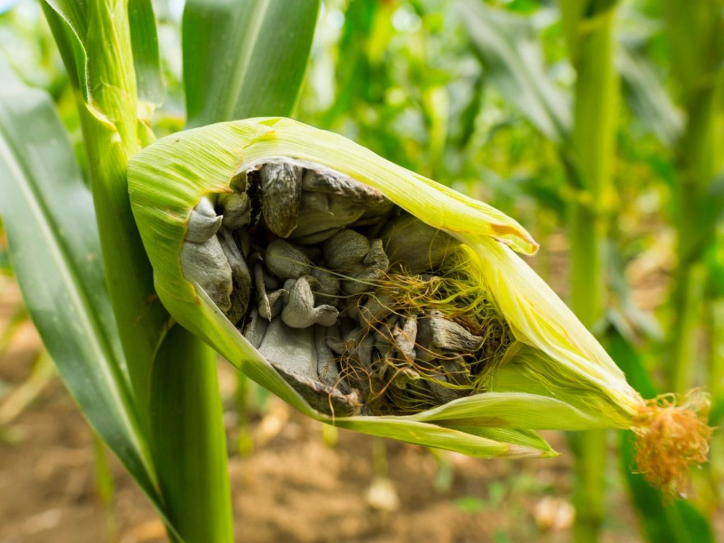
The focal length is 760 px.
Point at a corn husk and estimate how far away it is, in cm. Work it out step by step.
Position in the image: (489, 257)
Opposite edges: (137, 157), (698, 426)
Size in pixels = √((698 - 137)² + (426 - 157)²) = 622 px
True size ≈ 22.0 cm
Depth = focal length · true size / size in pixels = 760 · 22.0 / 622 = 26.9 cm
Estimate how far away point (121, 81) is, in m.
0.307
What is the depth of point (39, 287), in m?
0.386
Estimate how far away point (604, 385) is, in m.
0.267
